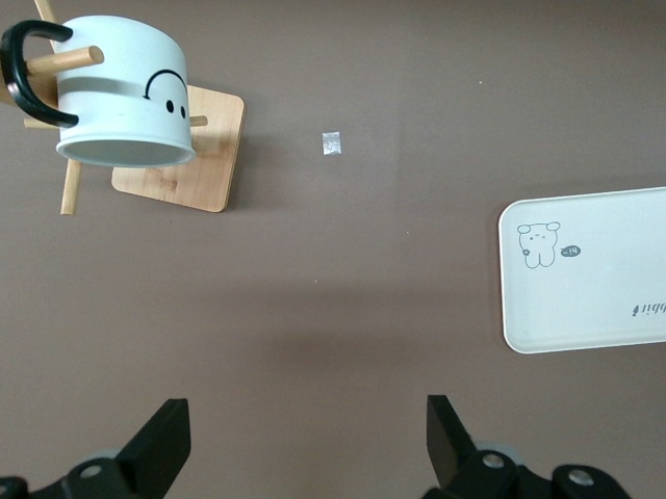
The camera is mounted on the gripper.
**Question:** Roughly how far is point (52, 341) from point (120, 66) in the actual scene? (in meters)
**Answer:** It comes to 0.50m.

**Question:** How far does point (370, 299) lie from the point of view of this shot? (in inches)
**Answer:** 23in.

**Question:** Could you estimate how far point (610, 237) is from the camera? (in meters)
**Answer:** The depth is 0.56m.

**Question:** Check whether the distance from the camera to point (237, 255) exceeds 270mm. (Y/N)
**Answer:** Y.

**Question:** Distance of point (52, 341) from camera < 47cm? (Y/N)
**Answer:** N.

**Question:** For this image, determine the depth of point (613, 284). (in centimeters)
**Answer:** That's 57cm.

